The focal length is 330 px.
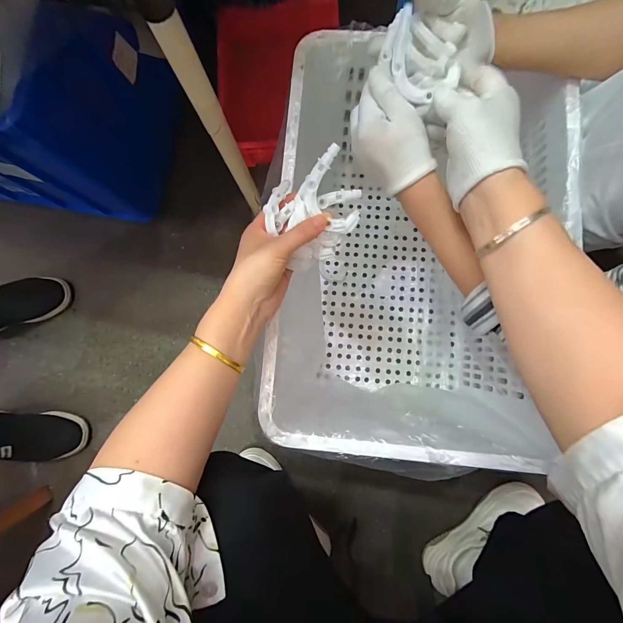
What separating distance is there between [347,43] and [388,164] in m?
0.228

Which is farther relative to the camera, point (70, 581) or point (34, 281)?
point (34, 281)

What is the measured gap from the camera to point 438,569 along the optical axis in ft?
1.917

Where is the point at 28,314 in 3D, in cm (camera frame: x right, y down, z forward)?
(-65.8, 0.7, 75.5)

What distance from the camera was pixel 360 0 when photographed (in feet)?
2.463

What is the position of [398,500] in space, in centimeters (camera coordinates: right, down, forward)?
(17.8, 38.9, 67.0)

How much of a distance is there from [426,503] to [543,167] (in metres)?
0.631

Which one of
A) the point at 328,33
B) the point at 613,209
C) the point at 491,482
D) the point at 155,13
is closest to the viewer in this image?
the point at 155,13

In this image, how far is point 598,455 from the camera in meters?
0.212

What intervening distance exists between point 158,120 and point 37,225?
0.515 m

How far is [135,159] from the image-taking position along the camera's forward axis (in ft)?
2.234

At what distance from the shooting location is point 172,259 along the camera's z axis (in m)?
0.747

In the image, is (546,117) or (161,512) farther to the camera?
(546,117)

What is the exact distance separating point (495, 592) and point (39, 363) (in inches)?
39.15

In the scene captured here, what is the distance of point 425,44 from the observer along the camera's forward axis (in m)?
0.365

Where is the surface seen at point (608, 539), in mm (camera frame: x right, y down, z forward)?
(178, 137, 195)

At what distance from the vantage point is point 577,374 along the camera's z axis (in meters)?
0.222

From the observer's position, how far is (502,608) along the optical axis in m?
0.469

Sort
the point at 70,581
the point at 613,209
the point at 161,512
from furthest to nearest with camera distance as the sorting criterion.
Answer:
the point at 613,209, the point at 161,512, the point at 70,581

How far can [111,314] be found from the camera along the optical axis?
75.6 cm

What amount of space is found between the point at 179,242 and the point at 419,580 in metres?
0.852

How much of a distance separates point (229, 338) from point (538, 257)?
0.856 feet
